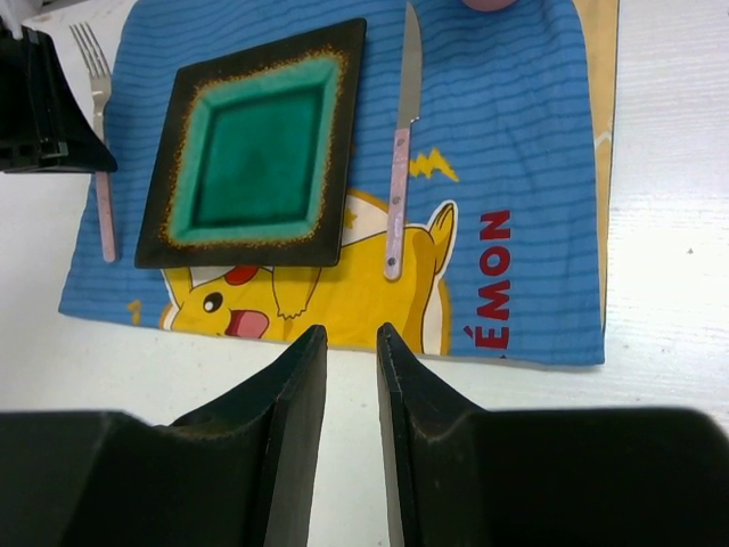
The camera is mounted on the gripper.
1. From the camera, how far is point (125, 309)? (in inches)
16.3
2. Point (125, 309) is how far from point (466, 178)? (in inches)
12.8
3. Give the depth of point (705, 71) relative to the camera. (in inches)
10.6
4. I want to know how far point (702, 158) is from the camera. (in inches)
10.2
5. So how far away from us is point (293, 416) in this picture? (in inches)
3.7
